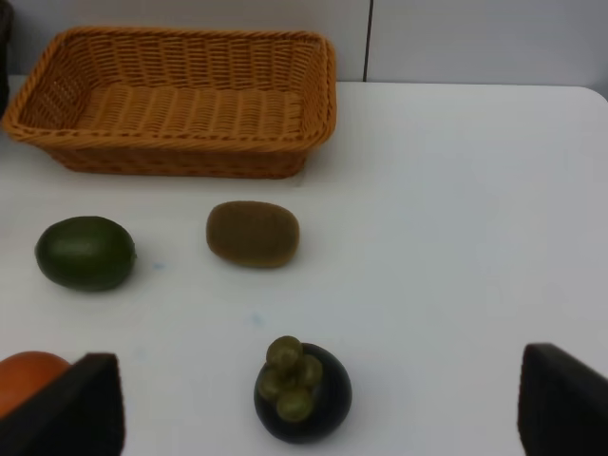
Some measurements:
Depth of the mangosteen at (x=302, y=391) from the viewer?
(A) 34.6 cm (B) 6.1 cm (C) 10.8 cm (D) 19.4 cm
A
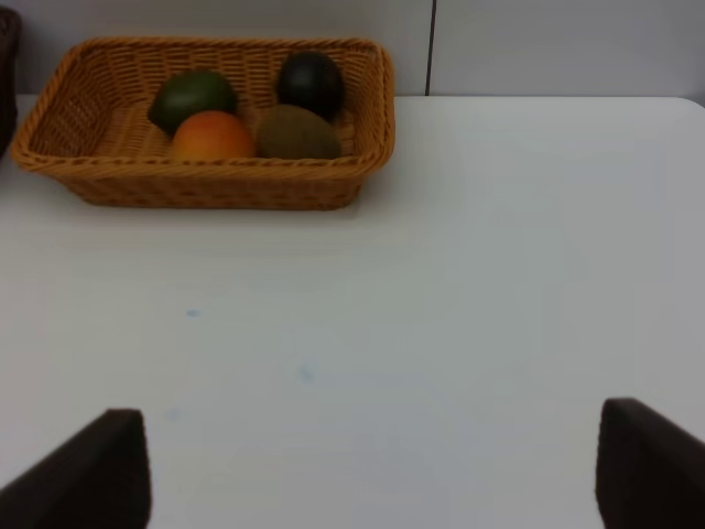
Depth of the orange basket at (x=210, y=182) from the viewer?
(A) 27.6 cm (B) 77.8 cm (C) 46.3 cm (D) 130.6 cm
C
